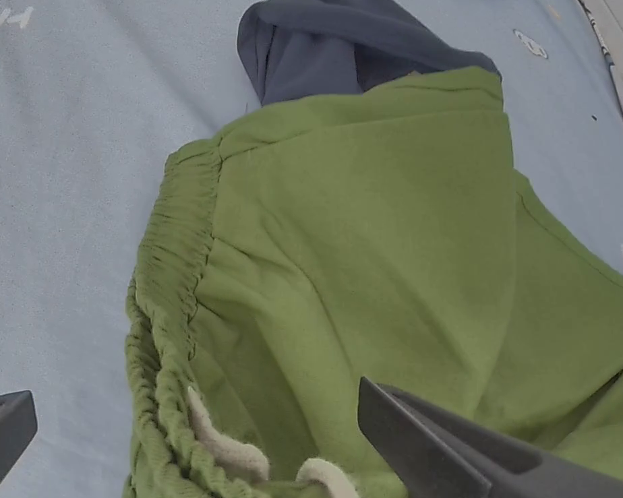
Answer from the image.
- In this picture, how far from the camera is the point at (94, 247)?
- about 0.15 meters
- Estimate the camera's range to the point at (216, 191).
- about 0.16 meters
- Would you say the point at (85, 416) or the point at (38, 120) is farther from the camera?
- the point at (38, 120)
